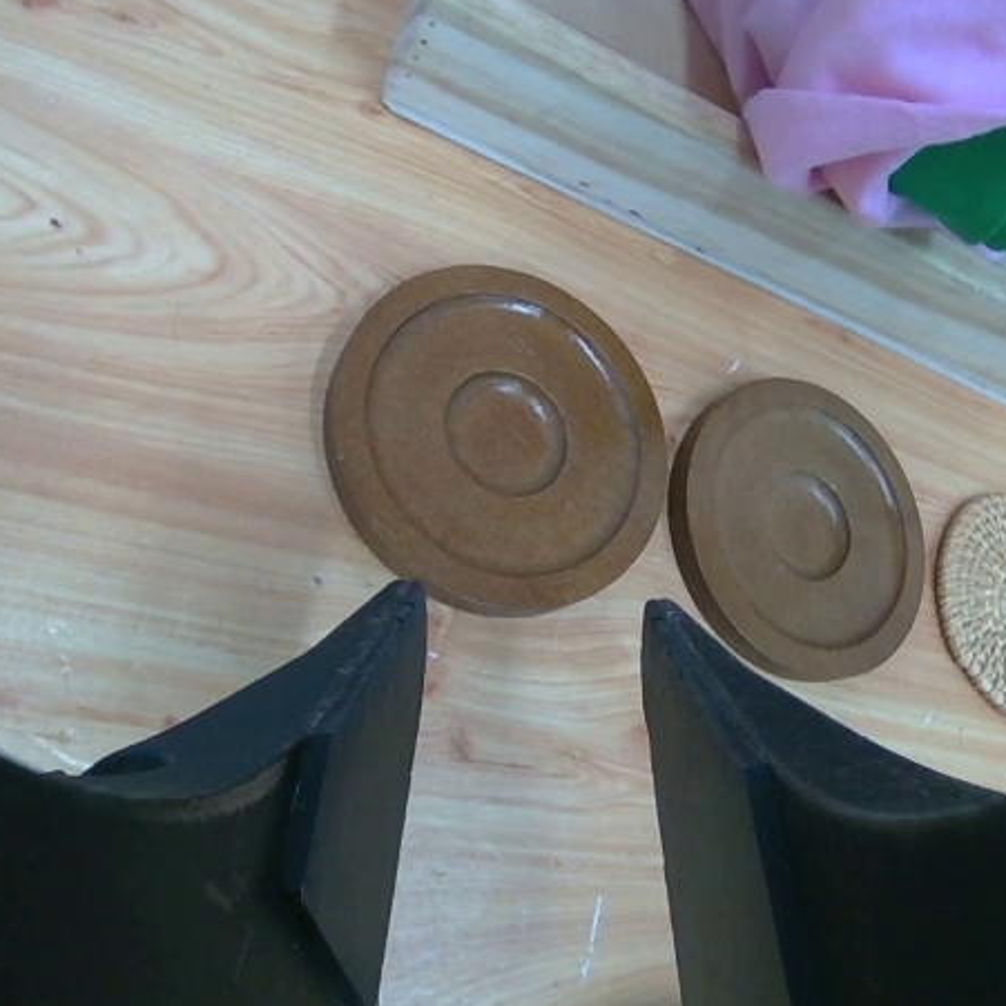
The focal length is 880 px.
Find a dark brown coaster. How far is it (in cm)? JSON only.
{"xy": [494, 438], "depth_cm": 26.3}
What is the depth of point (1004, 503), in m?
0.365
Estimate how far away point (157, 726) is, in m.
0.209
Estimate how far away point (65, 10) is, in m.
0.244
